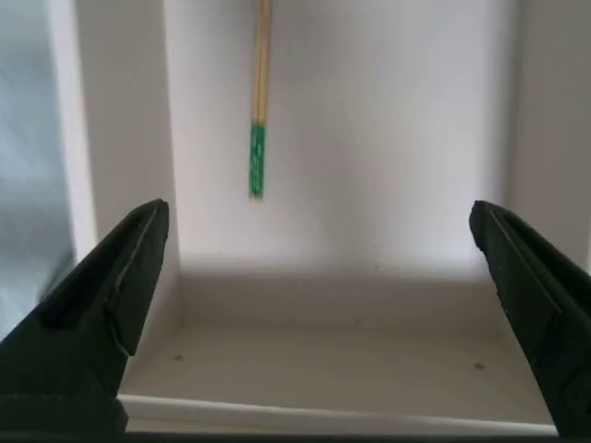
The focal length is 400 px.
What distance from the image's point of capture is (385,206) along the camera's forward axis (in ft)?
1.328

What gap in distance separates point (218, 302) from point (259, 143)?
0.173 m

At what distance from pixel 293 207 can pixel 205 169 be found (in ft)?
0.322

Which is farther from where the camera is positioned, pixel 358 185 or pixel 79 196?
pixel 358 185

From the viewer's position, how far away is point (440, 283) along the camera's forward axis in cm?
40.3

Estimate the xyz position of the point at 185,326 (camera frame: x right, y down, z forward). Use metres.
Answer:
(-0.116, 0.111, 0.425)

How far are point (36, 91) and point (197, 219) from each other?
0.629 m

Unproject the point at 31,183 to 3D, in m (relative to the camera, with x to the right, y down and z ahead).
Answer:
(-0.553, -0.079, 0.836)

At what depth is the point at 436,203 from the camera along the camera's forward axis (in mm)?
397

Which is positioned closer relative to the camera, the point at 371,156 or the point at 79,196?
the point at 79,196

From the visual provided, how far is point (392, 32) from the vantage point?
365 millimetres

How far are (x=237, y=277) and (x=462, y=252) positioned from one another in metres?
0.229

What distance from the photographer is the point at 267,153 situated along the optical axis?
1.342 feet

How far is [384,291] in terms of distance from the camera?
0.411 meters

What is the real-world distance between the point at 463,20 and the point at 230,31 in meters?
0.212

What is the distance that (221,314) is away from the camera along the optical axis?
432 millimetres

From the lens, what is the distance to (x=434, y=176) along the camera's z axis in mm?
392

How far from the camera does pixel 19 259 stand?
866 millimetres

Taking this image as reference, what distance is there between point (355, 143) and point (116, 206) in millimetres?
224

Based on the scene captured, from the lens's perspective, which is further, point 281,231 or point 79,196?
point 281,231

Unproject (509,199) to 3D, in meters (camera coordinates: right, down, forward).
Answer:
(0.195, -0.020, 0.368)
